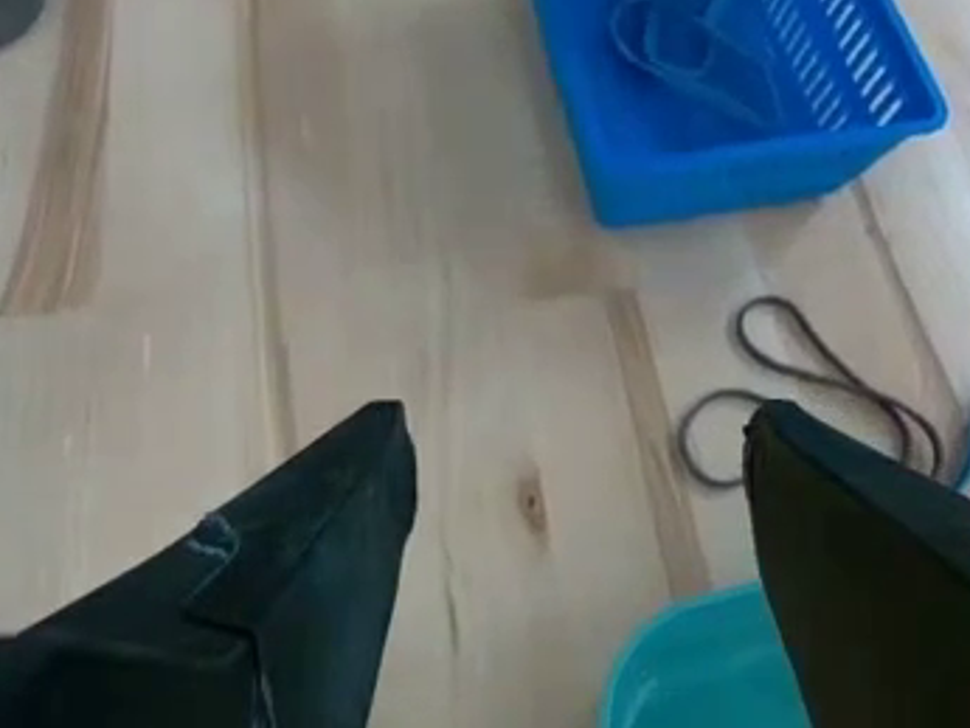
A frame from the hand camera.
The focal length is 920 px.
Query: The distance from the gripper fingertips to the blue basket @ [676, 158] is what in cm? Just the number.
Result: 17.1
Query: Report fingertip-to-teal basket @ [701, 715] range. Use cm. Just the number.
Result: 17.1
